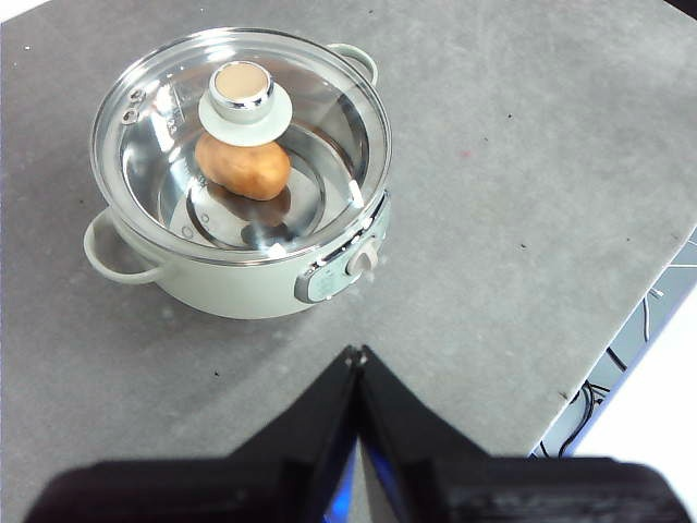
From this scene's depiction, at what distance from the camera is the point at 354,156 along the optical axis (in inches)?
18.82

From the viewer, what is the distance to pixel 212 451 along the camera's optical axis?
0.430m

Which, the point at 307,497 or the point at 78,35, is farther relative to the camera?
the point at 78,35

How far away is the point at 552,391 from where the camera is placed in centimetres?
47.9

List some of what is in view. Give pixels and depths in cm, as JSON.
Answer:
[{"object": "pot", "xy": [228, 274], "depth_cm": 37.1}, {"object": "orange-brown potato", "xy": [244, 167], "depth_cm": 44.8}, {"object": "lid", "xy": [164, 119], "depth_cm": 44.2}]

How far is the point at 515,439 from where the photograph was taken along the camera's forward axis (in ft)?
1.499

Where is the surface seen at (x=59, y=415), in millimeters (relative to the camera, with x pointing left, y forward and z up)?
(257, 430, -133)

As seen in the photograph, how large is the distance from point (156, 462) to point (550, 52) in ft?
2.487

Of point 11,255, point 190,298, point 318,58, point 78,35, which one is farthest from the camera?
point 78,35

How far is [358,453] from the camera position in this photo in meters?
0.423

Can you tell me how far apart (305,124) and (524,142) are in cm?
28.0

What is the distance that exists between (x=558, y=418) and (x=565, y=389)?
0.097 feet

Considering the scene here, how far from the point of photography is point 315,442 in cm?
8.2

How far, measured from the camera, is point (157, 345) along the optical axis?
464 millimetres

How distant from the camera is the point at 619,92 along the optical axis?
2.175 feet

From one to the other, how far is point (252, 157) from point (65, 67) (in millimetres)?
331

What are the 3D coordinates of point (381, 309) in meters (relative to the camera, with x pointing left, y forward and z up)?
(-0.025, 0.500, -0.048)

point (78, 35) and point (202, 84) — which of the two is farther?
point (78, 35)
